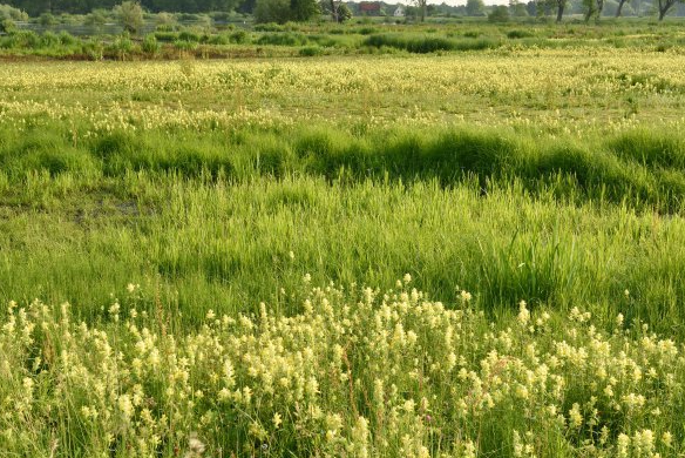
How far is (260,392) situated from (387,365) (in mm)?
654

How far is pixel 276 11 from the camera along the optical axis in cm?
7634

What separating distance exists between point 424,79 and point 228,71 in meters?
6.61

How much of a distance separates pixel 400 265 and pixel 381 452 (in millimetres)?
2731

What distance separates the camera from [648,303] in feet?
14.8

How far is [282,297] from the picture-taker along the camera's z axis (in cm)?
464

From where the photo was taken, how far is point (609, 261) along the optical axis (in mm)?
5116

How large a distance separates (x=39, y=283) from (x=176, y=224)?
5.82ft

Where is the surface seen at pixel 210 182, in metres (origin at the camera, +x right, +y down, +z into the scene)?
(-1.71, -0.60, 8.57)

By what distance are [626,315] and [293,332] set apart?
7.56 feet

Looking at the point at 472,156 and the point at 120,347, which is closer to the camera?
the point at 120,347

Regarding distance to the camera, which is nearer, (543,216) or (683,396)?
(683,396)

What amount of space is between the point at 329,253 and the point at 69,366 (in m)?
2.56

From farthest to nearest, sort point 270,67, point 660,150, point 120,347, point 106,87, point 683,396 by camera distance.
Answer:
point 270,67
point 106,87
point 660,150
point 120,347
point 683,396

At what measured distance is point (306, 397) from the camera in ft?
10.7

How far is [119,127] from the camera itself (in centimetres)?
1083

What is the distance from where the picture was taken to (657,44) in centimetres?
3816

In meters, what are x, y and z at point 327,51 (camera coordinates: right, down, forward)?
(-0.83, -10.09, 37.20)

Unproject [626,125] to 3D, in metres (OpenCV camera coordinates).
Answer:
(4.64, -1.70, 10.73)

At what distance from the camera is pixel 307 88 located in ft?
58.3

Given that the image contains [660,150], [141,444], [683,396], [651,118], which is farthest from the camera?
[651,118]

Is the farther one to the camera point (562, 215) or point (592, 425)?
point (562, 215)

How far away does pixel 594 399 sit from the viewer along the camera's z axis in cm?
300
